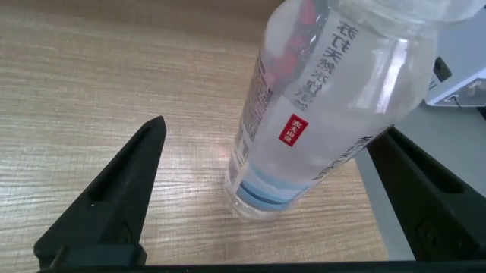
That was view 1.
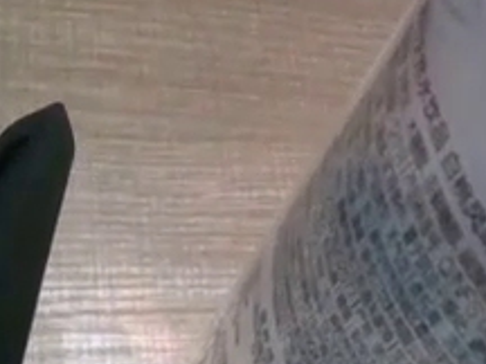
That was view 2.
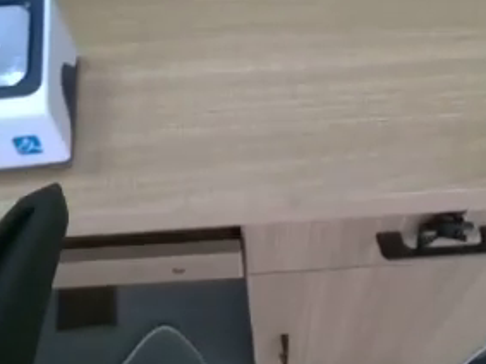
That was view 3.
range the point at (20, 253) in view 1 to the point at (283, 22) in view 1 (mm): 189
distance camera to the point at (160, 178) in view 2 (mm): 191
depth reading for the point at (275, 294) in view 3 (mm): 597
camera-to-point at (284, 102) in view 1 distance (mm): 85
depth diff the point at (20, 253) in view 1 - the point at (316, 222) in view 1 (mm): -68
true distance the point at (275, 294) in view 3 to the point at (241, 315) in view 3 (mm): 485
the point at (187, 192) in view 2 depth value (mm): 192
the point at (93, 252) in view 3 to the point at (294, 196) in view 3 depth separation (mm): 92
